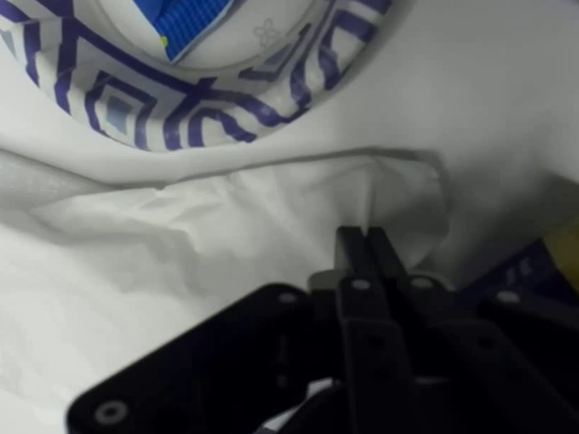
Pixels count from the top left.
Prompt: What is the depth value of the point at <322, 259> (millimeters)?
Response: 186

Prompt: Quick one: the point at <446, 167> nearer the lens than the point at <378, 293>? Return a boolean.
Response: False

Prompt: Is the point at <572, 226> nearer the camera than the point at <50, 336> is? Return a boolean.
Response: True

Prompt: Tell me if the point at <196, 184> is farther away than the point at <231, 318>. Return a boolean.
Response: True

Prompt: dist the point at <322, 259> to the point at <572, 226> (millimeters)?
Response: 79

